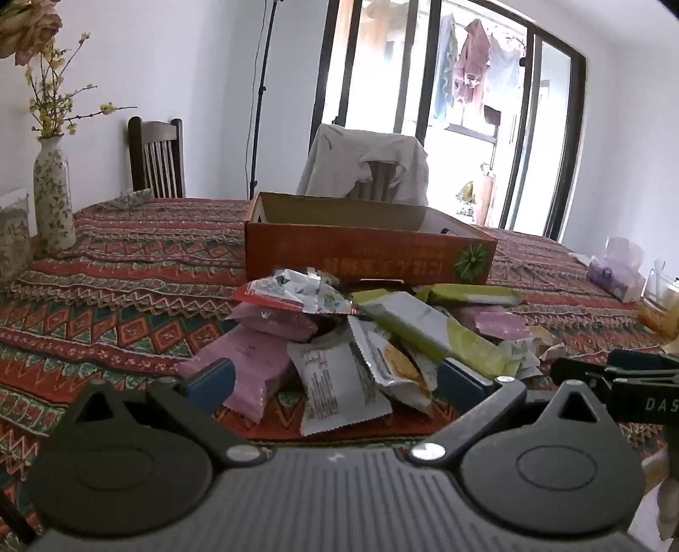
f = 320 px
Say which is more distant from the camera: the spot at pixel (441, 197) or the spot at pixel (406, 244). Format: JSON Answer: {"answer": "spot at pixel (441, 197)"}
Distance, the spot at pixel (472, 362) to the spot at pixel (485, 192)? [metres] Format: JSON Answer: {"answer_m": 4.18}
Please give distance of the spot at pixel (296, 420) from the spot at pixel (406, 244). [metres] Format: JSON Answer: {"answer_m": 0.25}
I'd like to know the distance between the spot at pixel (336, 128) and the spot at pixel (311, 53). [metres] Format: JSON Answer: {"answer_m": 0.96}
Range to the spot at pixel (311, 53)? [metres] Format: JSON Answer: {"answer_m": 1.66}
how far away is the spot at pixel (336, 128) from the camera in this shot
[metres] Format: JSON Answer: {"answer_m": 1.22}
